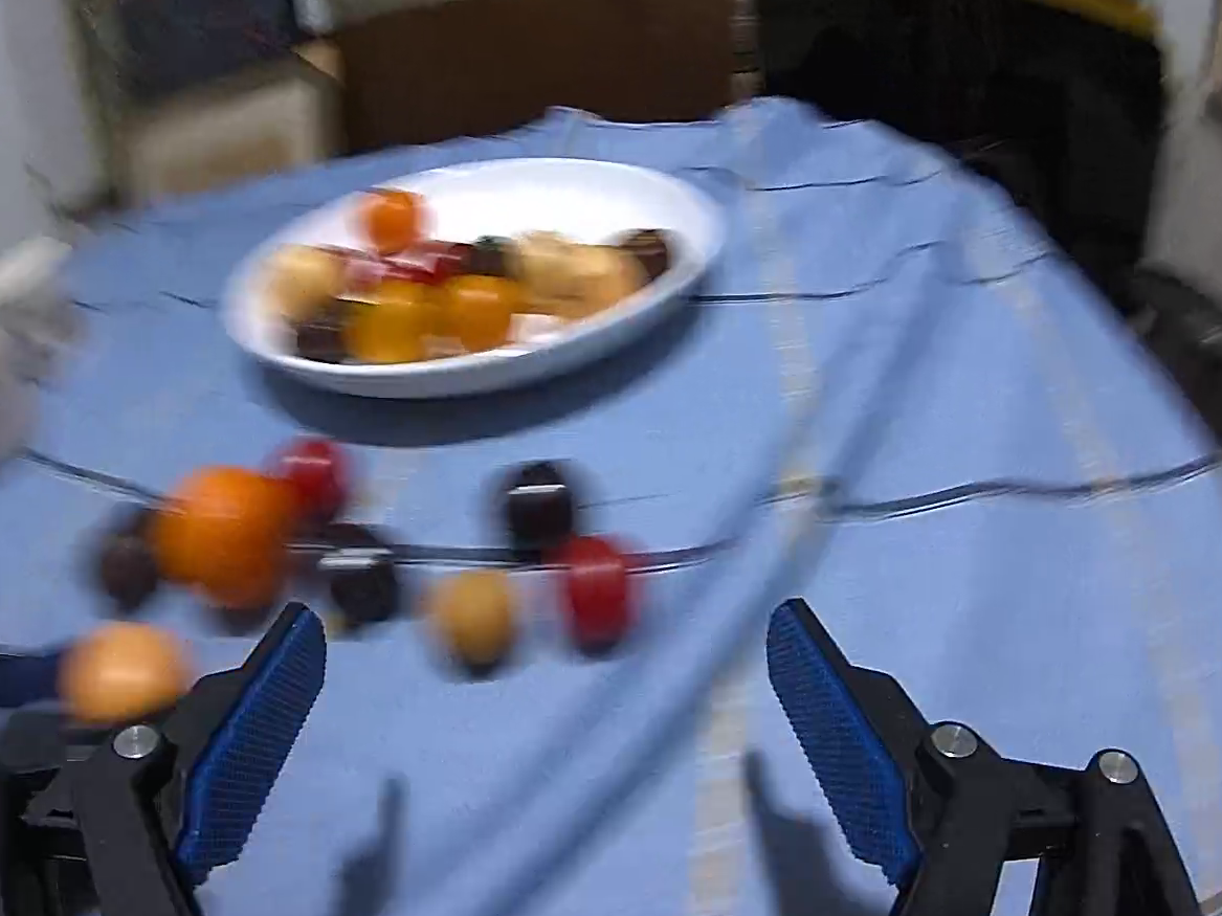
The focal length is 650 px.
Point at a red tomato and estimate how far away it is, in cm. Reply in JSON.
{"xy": [594, 576], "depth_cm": 16.7}
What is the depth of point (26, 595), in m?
0.209
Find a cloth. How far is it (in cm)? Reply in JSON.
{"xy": [541, 869], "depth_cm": 12.9}
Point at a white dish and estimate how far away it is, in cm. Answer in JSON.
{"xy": [582, 198], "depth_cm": 39.3}
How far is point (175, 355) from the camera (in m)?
0.342
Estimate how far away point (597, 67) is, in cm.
111.2
